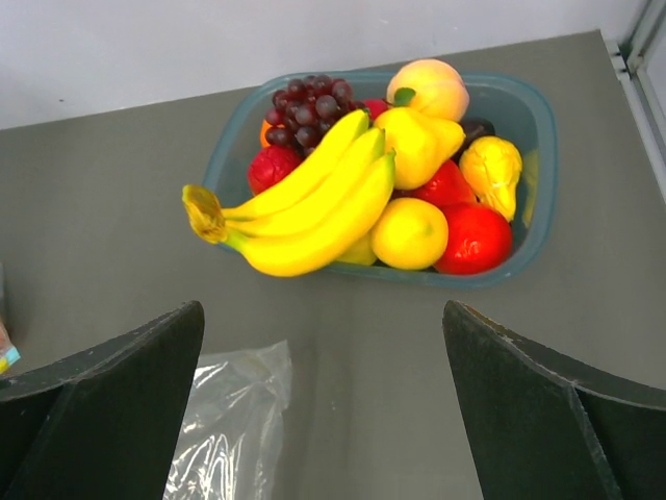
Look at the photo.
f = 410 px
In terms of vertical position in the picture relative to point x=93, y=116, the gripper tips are further down.
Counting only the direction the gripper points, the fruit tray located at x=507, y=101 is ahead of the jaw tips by 12.6in.
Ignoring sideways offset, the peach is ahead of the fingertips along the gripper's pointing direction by 11.5in.
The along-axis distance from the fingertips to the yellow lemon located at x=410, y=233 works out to 6.2in.
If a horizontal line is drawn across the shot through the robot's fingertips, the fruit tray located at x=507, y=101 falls above it.
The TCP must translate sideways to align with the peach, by 4.3in to the right.
